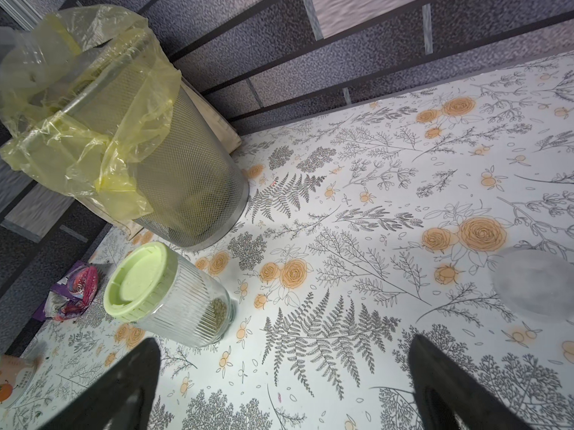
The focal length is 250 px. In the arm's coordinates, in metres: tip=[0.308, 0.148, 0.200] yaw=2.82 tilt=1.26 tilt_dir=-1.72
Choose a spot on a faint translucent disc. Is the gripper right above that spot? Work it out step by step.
Faint translucent disc: at (536, 284)
Going straight down, the gripper lands at: (383, 414)
Gap right in the picture ≈ 0.154 m
Gap up in the picture ≈ 0.080 m
Picture right, in the arm's axes = (cos(yaw), sin(yaw)) = (cos(2.82), sin(2.82)) = (-0.949, 0.316)
Picture up, in the arm's axes = (-sin(yaw), cos(yaw)) = (-0.316, -0.949)
Move = gap right × picture right + gap up × picture up = 0.154 × (-0.949, 0.316) + 0.080 × (-0.316, -0.949) = (-0.171, -0.027) m
Target = tip + move = (0.308, 0.148) + (-0.171, -0.027) = (0.137, 0.121) m
Distance to move = √((-0.171)² + (-0.027)²) = 0.173 m
Lined up (within 0.02 m)? 0.173 ≥ 0.02, so no
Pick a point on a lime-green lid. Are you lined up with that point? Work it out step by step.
Lime-green lid: at (140, 277)
Going straight down, the gripper lands at: (383, 414)
Gap right in the picture ≈ -0.203 m
Gap up in the picture ≈ 0.105 m
Picture right, in the arm's axes = (cos(yaw), sin(yaw)) = (cos(2.82), sin(2.82)) = (-0.949, 0.316)
Picture up, in the arm's axes = (-sin(yaw), cos(yaw)) = (-0.316, -0.949)
Move = gap right × picture right + gap up × picture up = -0.203 × (-0.949, 0.316) + 0.105 × (-0.316, -0.949) = (0.159, -0.164) m
Target = tip + move = (0.308, 0.148) + (0.159, -0.164) = (0.467, -0.016) m
Distance to move = √(0.159² + (-0.164)²) = 0.228 m
Lined up (within 0.02 m)? 0.228 ≥ 0.02, so no
